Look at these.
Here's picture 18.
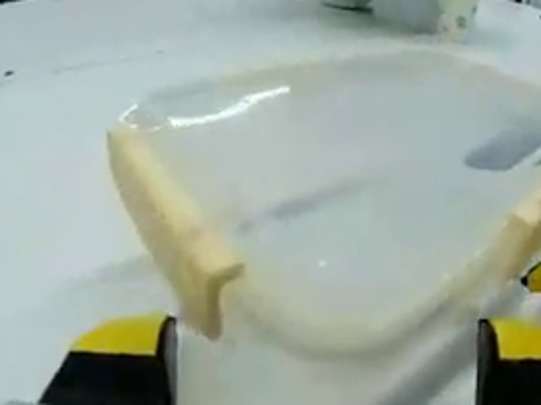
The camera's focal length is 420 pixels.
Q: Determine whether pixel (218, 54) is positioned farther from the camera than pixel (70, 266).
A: Yes
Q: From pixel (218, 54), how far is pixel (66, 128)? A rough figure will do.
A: About 207 mm
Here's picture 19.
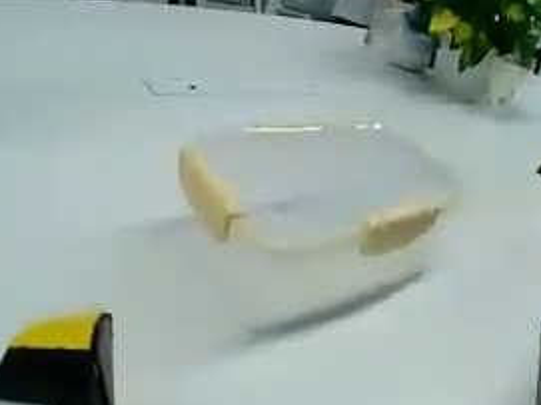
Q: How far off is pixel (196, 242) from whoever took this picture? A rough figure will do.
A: About 279 mm
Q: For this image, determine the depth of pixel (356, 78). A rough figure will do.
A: About 725 mm
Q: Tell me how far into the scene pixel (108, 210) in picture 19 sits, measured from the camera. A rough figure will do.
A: About 284 mm
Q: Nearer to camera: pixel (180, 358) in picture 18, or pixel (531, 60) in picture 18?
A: Pixel (180, 358) in picture 18
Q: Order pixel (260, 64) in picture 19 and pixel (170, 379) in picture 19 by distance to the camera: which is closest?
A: Pixel (170, 379) in picture 19
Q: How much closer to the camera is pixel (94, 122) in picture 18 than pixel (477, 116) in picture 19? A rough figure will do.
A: 421 mm
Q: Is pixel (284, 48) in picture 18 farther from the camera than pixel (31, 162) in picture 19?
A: Yes
